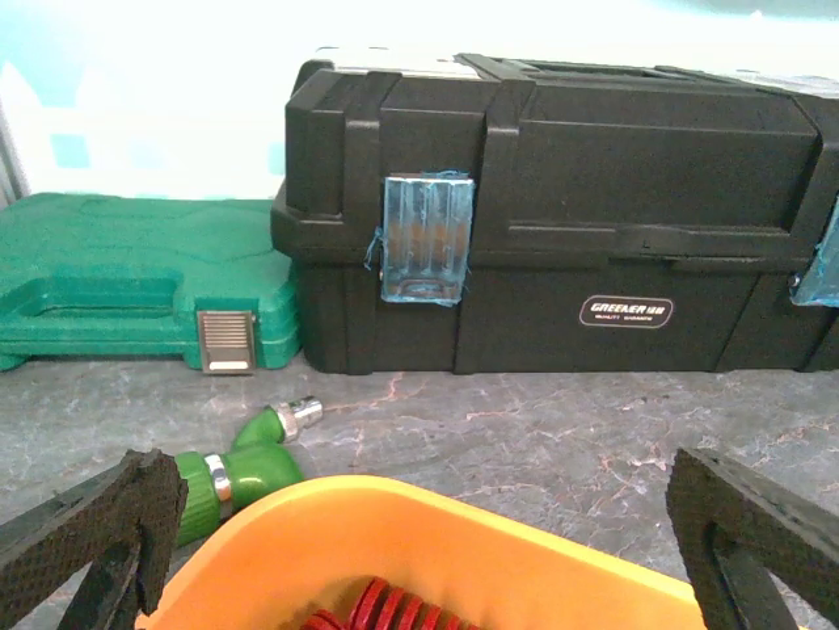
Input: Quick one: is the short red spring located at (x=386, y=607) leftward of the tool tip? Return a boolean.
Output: true
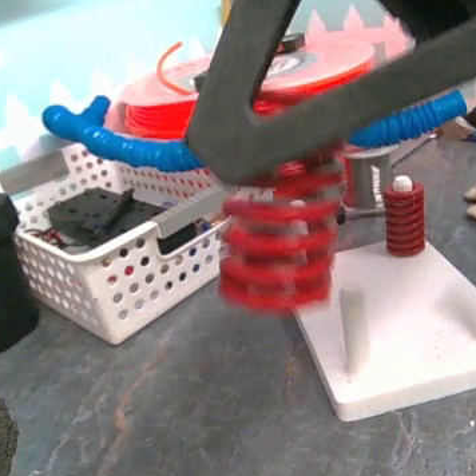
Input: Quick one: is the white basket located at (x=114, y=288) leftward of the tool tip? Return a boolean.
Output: true
